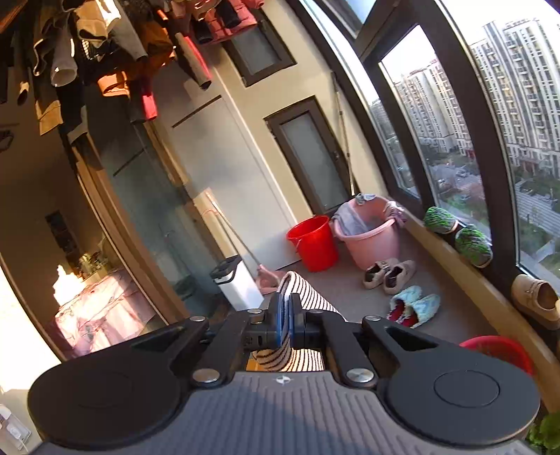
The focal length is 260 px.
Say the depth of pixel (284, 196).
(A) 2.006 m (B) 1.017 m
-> A
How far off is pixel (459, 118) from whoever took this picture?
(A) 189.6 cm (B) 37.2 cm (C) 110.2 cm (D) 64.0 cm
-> D
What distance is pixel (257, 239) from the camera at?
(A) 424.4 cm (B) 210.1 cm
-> B
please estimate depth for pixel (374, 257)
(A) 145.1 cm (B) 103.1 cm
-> A
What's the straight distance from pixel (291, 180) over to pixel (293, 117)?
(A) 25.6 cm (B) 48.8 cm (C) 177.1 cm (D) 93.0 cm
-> B
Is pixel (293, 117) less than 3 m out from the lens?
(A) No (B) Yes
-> B
